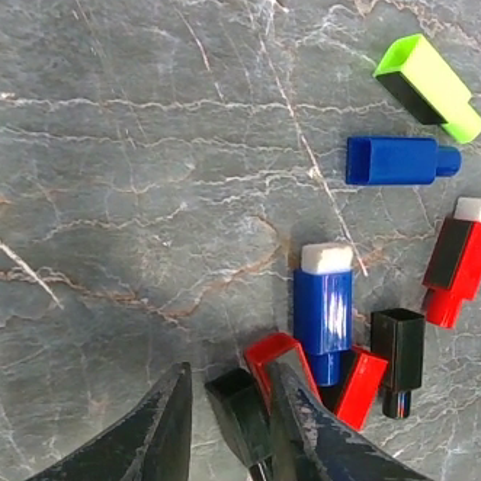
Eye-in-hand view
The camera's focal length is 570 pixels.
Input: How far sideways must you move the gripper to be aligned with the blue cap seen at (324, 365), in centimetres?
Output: right 2.7 cm
